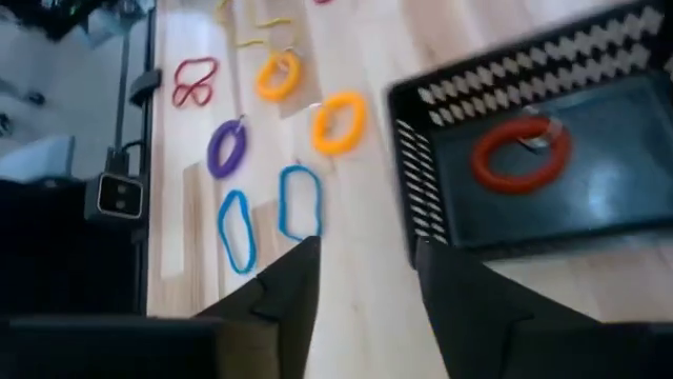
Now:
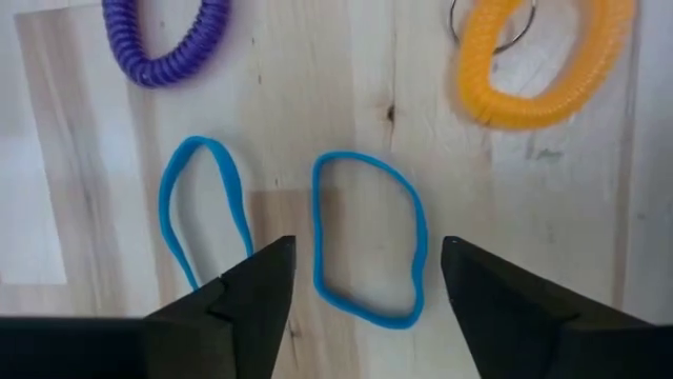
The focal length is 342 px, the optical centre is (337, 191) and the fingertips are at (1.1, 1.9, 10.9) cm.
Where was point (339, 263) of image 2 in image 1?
[287, 219]
